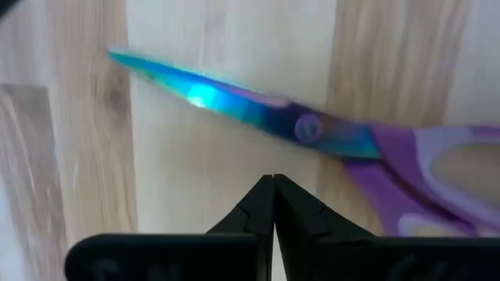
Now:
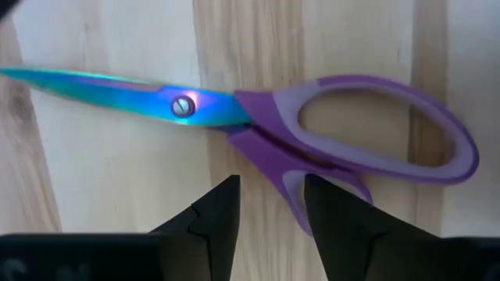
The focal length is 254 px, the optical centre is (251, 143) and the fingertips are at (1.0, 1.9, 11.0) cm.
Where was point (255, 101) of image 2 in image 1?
[394, 139]
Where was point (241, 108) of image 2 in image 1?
[376, 144]
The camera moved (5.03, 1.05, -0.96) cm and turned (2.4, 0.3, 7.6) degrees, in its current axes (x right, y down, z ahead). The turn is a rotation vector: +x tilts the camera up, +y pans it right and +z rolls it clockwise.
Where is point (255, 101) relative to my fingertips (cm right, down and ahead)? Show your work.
In image 1: (394, 139)
Lens distortion: small
With the camera's turn undone = (394, 139) rotated by (-2.4, -0.3, -7.6) degrees = (391, 131)
Shift in x = 391 - 255 = 136 px
Pixels from centre = 391 - 251 = 140 px
Depth = (focal length * move right - pixels from centre * move ahead) / shift = (254 * 5.03 - 140 * (-0.96)) / 136 = (1277.62 - (-134.4)) / 136 = 1412.02 / 136 = 10.4 cm
Right of the camera = (x - centre x) * depth / focal length = (255 - 251) * 10.4 / 254 = 0.2 cm
Down from the camera = (y - centre y) * depth / focal length = (101 - 143) * 10.4 / 254 = -1.7 cm
From the fingertips = (right, down, depth) - fingertips = (0.2, -1.7, 10.4) - (1.0, 1.9, 11.0) = (-0.8, -3.6, -0.6) cm
Between the fingers? no
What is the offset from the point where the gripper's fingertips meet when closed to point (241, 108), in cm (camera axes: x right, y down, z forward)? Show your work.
In image 1: (376, 144)
Lens distortion: small
With the camera's turn undone = (376, 144) rotated by (-2.4, -0.3, -7.6) degrees = (374, 138)
Shift in x = 374 - 241 = 133 px
Pixels from centre = 374 - 251 = 123 px
Depth = (focal length * move right - pixels from centre * move ahead) / shift = (254 * 5.03 - 123 * (-0.96)) / 133 = (1277.62 - (-118.08)) / 133 = 1395.7 / 133 = 10.5 cm
Right of the camera = (x - centre x) * depth / focal length = (241 - 251) * 10.5 / 254 = -0.4 cm
Down from the camera = (y - centre y) * depth / focal length = (108 - 143) * 10.5 / 254 = -1.4 cm
From the fingertips = (right, down, depth) - fingertips = (-0.4, -1.4, 10.5) - (1.0, 1.9, 11.0) = (-1.4, -3.3, -0.5) cm
Between the fingers? no
